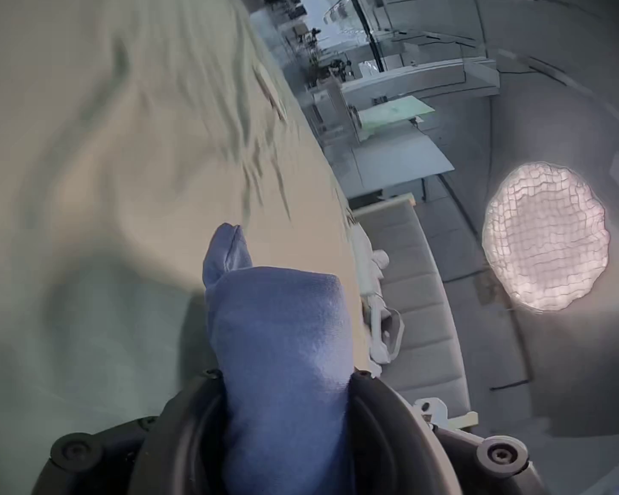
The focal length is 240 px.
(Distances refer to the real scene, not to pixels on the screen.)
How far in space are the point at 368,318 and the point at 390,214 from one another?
0.678 m

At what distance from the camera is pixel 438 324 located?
2.870 ft

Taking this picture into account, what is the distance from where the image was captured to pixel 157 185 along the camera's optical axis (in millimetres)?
171

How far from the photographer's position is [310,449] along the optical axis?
0.061 m

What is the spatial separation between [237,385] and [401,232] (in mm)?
1230

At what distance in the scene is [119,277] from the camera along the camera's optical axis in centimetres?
12.1

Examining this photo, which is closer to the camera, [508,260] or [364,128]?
[508,260]

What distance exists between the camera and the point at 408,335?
90.5 centimetres

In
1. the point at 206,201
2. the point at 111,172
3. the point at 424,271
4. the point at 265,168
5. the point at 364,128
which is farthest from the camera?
the point at 364,128

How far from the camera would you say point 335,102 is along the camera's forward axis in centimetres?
284.9

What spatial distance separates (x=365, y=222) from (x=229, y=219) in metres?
1.146

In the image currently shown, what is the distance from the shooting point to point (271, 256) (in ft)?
1.127

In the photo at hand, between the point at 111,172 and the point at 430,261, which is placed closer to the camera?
the point at 111,172

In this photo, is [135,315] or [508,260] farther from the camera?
[508,260]

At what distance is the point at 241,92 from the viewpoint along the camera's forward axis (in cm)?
39.4

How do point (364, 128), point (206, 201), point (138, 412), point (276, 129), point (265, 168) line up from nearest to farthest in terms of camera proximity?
point (138, 412) → point (206, 201) → point (265, 168) → point (276, 129) → point (364, 128)

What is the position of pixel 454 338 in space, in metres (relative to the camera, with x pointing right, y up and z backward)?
(0.586, -0.356, -0.816)

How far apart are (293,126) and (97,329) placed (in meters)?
0.795

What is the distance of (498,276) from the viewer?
3.827 feet

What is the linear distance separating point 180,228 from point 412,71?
6515 millimetres

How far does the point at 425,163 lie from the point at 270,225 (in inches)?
123.52

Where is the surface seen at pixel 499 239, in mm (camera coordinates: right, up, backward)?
(1139, 59, -1173)

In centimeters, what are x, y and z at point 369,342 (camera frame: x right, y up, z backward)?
(21.7, -33.7, -80.8)
